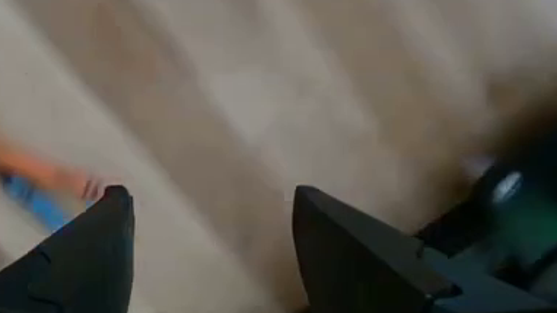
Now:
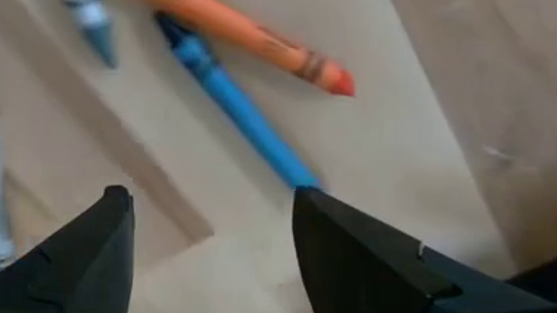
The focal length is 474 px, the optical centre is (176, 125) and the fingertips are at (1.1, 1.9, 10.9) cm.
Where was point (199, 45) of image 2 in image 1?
[21, 181]
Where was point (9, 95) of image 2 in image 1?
out of view
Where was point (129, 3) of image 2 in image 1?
out of view
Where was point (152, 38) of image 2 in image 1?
out of view
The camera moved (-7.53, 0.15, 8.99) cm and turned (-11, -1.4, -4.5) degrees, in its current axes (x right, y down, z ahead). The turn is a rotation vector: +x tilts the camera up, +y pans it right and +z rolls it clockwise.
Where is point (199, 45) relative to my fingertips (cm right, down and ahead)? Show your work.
Same point in image 1: (21, 181)
Lens distortion: small
With the camera's turn undone = (21, 181) rotated by (11, 1.4, 4.5) degrees = (34, 78)
Parallax in x = 34 - 199 = -165 px
Pixels from centre = 34 - 176 = -142 px
Depth = (focal length * move right - pixels from centre * move ahead) / parallax = (474 * (-7.53) - (-142) * 8.99) / (-165) = (-3569.22 - (-1276.58)) / (-165) = -2292.64 / (-165) = 13.9 cm
Right of the camera = (x - centre x) * depth / focal length = (199 - 176) * 13.9 / 474 = 0.7 cm
Down from the camera = (y - centre y) * depth / focal length = (45 - 125) * 13.9 / 474 = -2.3 cm
From the fingertips = (right, down, depth) - fingertips = (0.7, -2.3, 13.9) - (1.1, 1.9, 10.9) = (-0.4, -4.2, 3.0) cm
Would the fingertips close on that exact spot? no
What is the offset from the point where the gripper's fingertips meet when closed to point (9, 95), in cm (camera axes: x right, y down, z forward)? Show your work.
Same point in image 1: out of view, so can't triangulate
Depth by eye: about 15.0 cm
Right of the camera = (x - centre x) * depth / focal length = (9 - 176) * 15.0 / 474 = -5.3 cm
Down from the camera = (y - centre y) * depth / focal length = (95 - 125) * 15.0 / 474 = -0.9 cm
From the fingertips = (right, down, depth) - fingertips = (-5.3, -0.9, 15.0) - (1.1, 1.9, 10.9) = (-6.4, -2.8, 4.1) cm
Would the fingertips close on that exact spot? no
